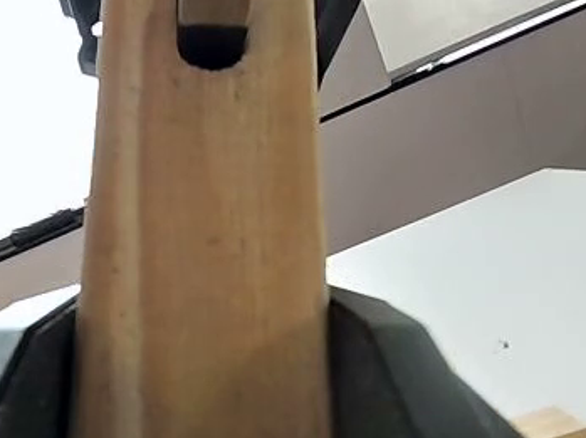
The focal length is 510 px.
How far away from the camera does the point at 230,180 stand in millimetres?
90

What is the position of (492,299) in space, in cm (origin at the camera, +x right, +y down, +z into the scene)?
(21.5, 9.0, 59.3)

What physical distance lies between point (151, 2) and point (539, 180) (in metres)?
0.935

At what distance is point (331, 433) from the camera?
0.263 feet

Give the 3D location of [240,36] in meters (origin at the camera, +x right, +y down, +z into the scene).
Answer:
(-0.010, -0.033, 0.096)

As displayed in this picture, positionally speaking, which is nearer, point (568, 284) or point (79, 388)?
point (79, 388)

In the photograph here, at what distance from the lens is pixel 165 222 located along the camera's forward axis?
0.085 m

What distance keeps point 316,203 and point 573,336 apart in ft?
1.541

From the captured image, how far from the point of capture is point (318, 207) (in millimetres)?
94

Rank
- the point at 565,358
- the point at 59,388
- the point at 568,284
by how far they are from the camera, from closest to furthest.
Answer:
the point at 59,388 → the point at 565,358 → the point at 568,284

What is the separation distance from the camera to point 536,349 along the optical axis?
0.481 meters

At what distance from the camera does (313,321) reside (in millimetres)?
85

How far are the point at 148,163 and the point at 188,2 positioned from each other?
2.9 cm

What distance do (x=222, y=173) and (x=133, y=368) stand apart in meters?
0.037

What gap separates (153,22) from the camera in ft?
0.315

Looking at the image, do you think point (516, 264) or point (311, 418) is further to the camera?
point (516, 264)

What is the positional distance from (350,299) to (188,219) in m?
0.031

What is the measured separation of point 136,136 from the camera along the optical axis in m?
0.088

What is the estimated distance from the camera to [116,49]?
94mm

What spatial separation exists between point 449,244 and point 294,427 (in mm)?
758

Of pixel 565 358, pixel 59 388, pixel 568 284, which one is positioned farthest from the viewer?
pixel 568 284

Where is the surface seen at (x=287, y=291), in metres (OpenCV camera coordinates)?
(-0.001, 0.012, 0.086)

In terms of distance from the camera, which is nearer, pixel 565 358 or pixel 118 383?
pixel 118 383
